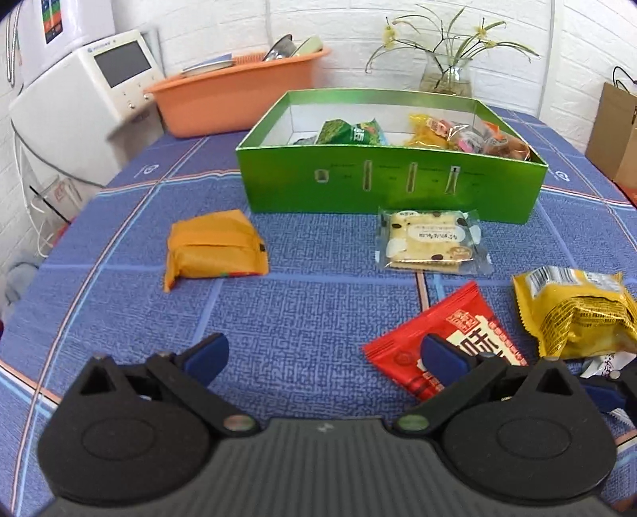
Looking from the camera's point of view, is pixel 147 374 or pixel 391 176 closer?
pixel 147 374

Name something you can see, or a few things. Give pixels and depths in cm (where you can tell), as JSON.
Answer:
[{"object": "vase", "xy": [445, 75], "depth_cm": 45.6}, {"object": "paper bag", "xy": [613, 127]}, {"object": "clear cracker packet", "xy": [431, 240]}, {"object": "white appliance", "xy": [80, 107]}, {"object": "red packet", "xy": [477, 334], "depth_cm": 15.4}, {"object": "green box", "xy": [390, 186], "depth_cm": 24.2}]

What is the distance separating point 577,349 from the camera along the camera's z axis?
0.129 meters

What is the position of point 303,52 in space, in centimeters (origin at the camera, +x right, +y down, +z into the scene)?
(-3.8, -32.4, 36.8)

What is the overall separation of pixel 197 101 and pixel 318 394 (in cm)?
45.8

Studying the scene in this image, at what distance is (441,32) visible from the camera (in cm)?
45.7

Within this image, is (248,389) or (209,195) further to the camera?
(209,195)

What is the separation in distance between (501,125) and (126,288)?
0.435m

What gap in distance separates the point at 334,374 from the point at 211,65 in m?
0.532

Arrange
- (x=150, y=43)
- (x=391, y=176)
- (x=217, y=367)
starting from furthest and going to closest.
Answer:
1. (x=150, y=43)
2. (x=391, y=176)
3. (x=217, y=367)

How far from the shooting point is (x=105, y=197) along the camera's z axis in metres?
0.348

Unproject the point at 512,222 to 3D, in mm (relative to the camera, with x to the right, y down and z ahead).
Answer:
(182, -41, 252)

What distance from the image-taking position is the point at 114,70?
40.0 cm

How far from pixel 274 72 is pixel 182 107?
17.4 cm

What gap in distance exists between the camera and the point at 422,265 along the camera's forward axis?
215mm

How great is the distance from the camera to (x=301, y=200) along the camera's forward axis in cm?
26.3

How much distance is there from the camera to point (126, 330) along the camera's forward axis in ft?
0.627

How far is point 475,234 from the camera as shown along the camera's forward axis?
22.2 centimetres
